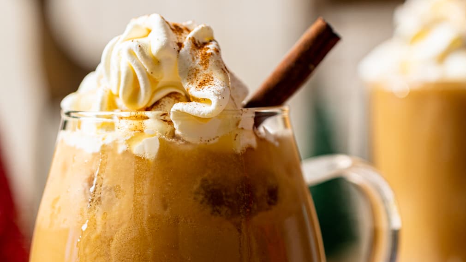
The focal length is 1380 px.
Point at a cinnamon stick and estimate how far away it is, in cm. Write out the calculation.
Location: (295, 66)
Edges: (257, 108), (330, 26)
Apparent size = sqrt((330 - 257)**2 + (108 - 26)**2) = 110 px
Physical size ~ 3.7 cm
Distance from the camera = focal length * physical size / apparent size = 1380 * 3.7 / 110 = 46.4 cm
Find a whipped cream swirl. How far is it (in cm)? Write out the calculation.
Location: (161, 71)
Edges: (63, 99), (237, 78)
Apparent size = sqrt((237 - 63)**2 + (99 - 78)**2) = 175 px
Physical size ~ 5.5 cm
Distance from the camera = focal length * physical size / apparent size = 1380 * 5.5 / 175 = 43.4 cm
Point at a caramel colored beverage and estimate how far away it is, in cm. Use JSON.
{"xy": [187, 240], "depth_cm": 42.7}
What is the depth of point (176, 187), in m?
0.428
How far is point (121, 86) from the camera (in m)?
0.430
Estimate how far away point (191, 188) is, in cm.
42.8
